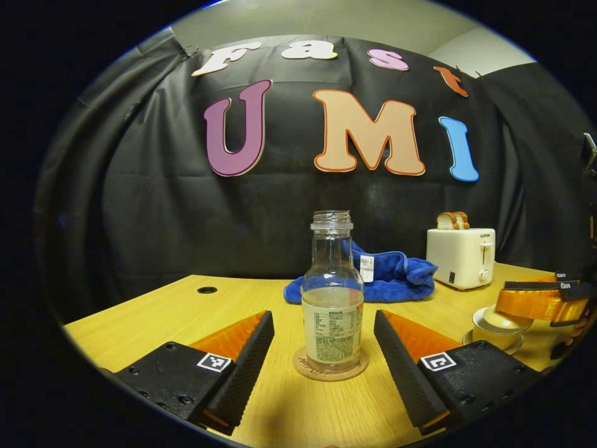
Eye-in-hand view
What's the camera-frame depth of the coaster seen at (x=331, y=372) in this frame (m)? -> 0.153 meters, roughly.
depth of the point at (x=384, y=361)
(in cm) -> 16.2 centimeters.
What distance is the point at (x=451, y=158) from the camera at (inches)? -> Somewhere near 19.4 inches.
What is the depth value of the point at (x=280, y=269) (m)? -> Close to 0.556 meters.
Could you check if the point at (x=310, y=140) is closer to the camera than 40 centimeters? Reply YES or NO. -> NO
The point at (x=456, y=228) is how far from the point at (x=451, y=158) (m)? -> Somewhere around 0.315 meters.
